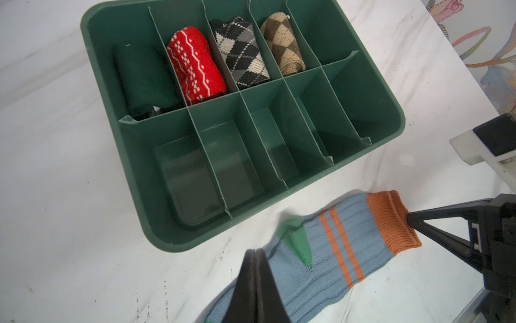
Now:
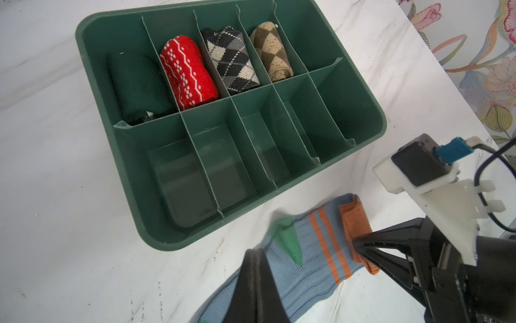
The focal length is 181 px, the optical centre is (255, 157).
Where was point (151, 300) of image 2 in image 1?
[156, 298]
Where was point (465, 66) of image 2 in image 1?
[488, 61]
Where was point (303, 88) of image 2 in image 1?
[316, 82]
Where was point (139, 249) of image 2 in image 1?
[144, 247]
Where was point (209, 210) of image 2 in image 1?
[215, 207]
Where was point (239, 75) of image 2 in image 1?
[249, 69]
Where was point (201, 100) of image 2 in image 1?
[209, 95]
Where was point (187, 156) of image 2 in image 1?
[194, 152]
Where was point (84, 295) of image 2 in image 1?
[90, 291]
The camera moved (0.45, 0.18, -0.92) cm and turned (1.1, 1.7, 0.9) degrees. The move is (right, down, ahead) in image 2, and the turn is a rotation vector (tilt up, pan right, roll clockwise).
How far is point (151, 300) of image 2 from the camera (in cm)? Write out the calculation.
Same point in image 1: (156, 298)
Lens distortion: small, but non-square pixels can throw off triangulation
Depth ≈ 19.8 cm
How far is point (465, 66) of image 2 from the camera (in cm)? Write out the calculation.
Same point in image 1: (488, 61)
Lens distortion: small, but non-square pixels can throw off triangulation
Depth ≈ 47.6 cm
